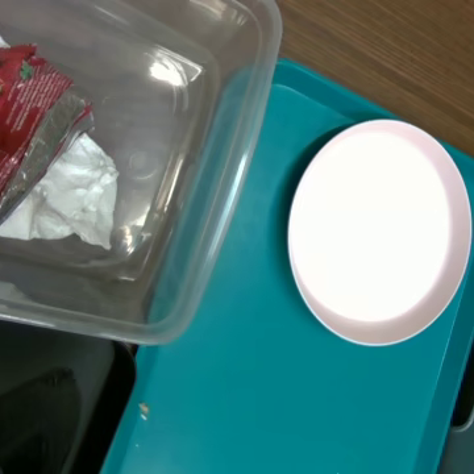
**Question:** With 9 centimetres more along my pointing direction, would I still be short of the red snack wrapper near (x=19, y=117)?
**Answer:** yep

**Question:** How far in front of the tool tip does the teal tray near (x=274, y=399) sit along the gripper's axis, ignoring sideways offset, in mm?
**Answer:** 184 millimetres

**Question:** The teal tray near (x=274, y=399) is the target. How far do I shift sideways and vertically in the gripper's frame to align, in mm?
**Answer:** 10 millimetres left, 199 millimetres down

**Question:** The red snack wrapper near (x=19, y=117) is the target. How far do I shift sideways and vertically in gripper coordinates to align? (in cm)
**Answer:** 13.3 centimetres left, 3.3 centimetres up

